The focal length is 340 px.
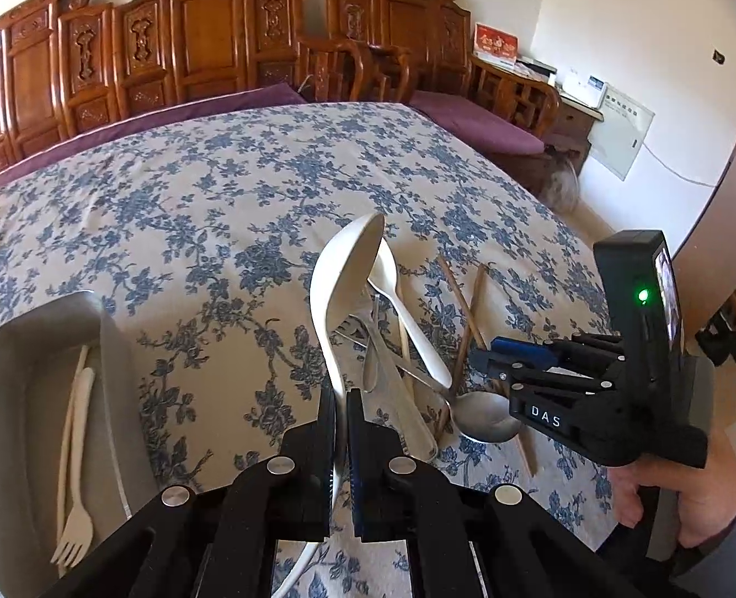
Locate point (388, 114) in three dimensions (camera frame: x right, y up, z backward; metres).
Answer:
(0.048, 0.384, -0.632)

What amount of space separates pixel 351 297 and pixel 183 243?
8.98 inches

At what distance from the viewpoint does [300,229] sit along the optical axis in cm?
33.1

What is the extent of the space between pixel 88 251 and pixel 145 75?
40.42 inches

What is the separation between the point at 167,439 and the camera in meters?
0.176

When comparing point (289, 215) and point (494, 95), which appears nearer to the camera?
point (289, 215)

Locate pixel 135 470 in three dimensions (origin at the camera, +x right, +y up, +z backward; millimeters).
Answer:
(-122, -91, -132)

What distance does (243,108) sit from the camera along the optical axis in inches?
33.87

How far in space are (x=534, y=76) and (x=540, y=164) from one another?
661 mm

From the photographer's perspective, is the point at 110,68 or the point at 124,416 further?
the point at 110,68

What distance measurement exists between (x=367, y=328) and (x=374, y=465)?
0.610 ft

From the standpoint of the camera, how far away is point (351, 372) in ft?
0.764

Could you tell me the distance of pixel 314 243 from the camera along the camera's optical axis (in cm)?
32.0

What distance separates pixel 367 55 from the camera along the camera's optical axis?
0.661 m

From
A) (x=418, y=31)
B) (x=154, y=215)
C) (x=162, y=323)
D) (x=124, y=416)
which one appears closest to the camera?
(x=124, y=416)

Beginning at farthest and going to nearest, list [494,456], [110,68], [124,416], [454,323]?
[110,68] > [454,323] > [494,456] > [124,416]

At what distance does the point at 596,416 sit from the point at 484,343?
13.8 centimetres

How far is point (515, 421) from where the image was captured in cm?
19.5

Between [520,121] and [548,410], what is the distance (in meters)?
1.401

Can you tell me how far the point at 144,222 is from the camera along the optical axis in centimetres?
30.3

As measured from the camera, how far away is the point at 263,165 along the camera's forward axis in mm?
413

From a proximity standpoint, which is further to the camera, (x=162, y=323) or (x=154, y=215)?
(x=154, y=215)

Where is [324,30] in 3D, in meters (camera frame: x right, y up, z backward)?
(-0.145, 1.059, -1.019)
